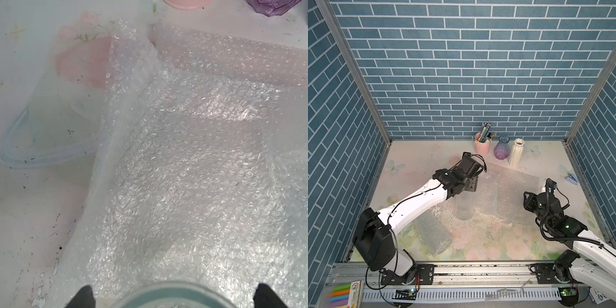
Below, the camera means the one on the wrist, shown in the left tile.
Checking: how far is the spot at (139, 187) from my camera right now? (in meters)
0.280m
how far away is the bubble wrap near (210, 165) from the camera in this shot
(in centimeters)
27.7cm
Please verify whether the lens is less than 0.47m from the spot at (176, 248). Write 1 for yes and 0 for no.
1
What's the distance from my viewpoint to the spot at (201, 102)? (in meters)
0.294m
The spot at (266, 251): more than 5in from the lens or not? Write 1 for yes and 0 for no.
1
